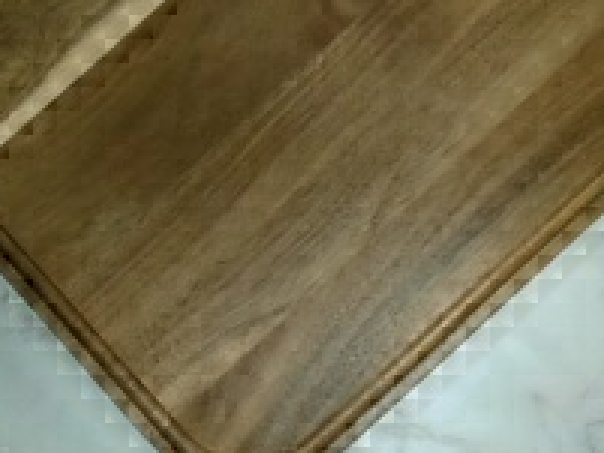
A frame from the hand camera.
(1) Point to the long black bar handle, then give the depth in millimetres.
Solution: I don't see any long black bar handle in this image.
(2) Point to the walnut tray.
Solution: (332, 169)
